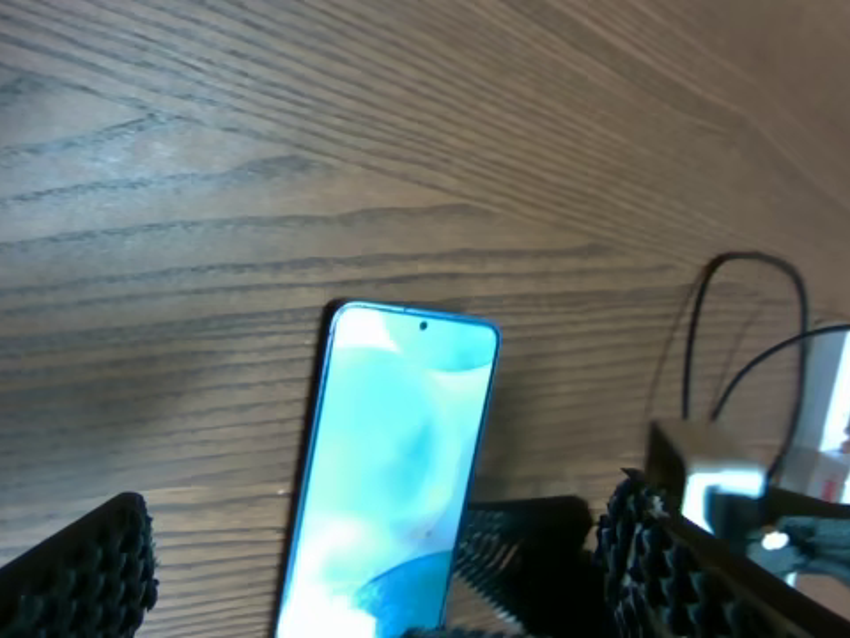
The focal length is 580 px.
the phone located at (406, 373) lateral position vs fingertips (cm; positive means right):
1.8
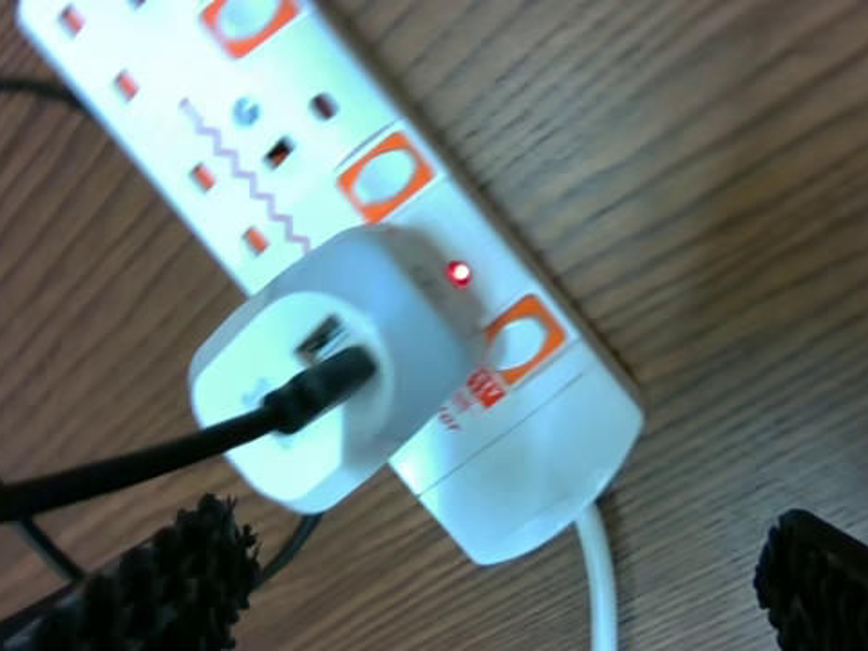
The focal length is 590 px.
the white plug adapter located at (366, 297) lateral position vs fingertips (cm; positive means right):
-3.2
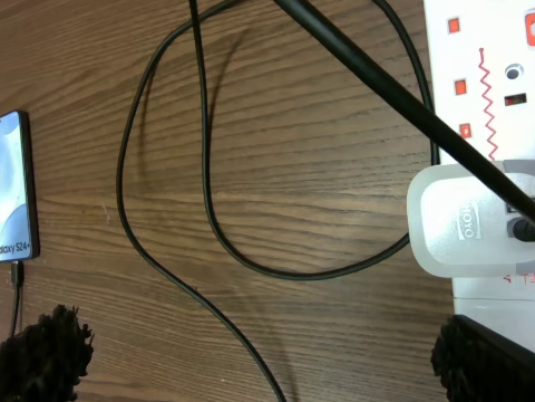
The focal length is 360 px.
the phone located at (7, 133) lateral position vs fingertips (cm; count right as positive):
-28.6
